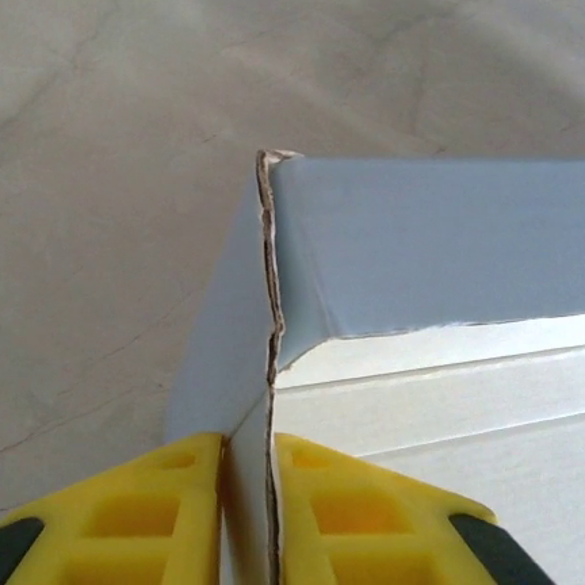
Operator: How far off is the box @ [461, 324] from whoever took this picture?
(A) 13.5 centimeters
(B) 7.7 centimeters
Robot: (B)
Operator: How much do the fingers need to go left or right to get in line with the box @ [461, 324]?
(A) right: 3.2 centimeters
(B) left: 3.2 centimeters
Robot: (A)
